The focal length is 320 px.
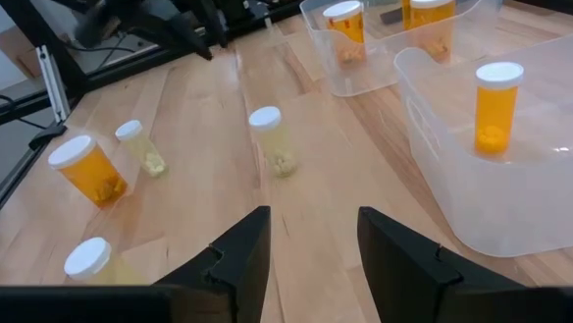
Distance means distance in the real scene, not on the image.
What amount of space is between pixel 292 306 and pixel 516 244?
13.4cm

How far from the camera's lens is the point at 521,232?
16.7cm

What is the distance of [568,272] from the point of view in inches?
6.55

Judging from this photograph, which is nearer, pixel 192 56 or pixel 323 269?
pixel 323 269

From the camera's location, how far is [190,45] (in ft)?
1.005

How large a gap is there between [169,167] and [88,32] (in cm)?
15.0

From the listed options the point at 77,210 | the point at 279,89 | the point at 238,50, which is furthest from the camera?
the point at 238,50

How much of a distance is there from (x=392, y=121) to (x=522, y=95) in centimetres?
10.9

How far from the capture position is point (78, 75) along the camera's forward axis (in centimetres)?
64.9

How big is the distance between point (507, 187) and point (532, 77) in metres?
0.168

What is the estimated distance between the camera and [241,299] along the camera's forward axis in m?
0.062

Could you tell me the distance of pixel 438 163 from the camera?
0.637 feet

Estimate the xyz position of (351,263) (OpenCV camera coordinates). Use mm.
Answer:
(43, 67, 207)

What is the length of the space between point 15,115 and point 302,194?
0.730m

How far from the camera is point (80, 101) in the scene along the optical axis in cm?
64.1

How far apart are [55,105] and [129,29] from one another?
1.349 feet

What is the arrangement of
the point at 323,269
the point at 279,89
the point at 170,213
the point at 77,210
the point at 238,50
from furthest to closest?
the point at 238,50 → the point at 279,89 → the point at 77,210 → the point at 170,213 → the point at 323,269

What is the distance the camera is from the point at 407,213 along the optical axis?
0.224m

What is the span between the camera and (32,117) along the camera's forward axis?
2.149ft

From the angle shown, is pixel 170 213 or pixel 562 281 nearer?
pixel 562 281

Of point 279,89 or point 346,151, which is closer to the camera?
point 346,151

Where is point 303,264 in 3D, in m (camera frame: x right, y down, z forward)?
(0.012, 0.071, 0.217)

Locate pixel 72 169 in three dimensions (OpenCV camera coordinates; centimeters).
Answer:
(-20.7, 0.8, 30.6)
